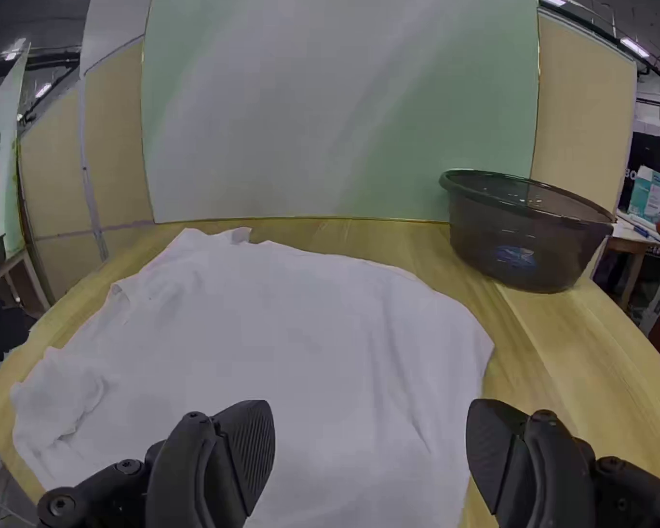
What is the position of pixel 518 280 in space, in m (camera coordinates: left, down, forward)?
(-0.313, 0.023, 0.381)

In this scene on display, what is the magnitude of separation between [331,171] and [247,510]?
0.683m

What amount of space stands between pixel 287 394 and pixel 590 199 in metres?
0.983

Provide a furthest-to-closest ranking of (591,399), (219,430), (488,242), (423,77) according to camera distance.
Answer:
(423,77), (488,242), (591,399), (219,430)

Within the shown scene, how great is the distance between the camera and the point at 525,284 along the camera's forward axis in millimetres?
378

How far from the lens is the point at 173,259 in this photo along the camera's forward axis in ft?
1.686

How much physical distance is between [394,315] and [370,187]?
16.56 inches

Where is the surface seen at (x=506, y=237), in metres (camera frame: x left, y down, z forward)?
(-0.266, -0.045, 0.357)

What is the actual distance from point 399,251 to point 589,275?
2.785 feet

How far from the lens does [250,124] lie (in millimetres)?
649

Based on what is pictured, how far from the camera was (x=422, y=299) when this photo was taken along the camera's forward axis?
1.135 ft

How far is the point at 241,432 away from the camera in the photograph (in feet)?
0.272

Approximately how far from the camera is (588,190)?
0.571 metres

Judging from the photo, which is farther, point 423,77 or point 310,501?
point 423,77

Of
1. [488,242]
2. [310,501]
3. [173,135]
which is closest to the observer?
[310,501]

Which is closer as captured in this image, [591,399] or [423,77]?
[591,399]

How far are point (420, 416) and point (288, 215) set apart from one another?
24.57 inches

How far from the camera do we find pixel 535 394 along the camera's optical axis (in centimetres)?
21.1

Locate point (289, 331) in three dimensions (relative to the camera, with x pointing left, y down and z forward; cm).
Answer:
(5.1, 8.3, 33.4)

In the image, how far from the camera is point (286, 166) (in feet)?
2.244

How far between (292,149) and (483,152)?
479mm

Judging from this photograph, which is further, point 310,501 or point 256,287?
point 256,287

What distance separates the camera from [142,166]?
743mm
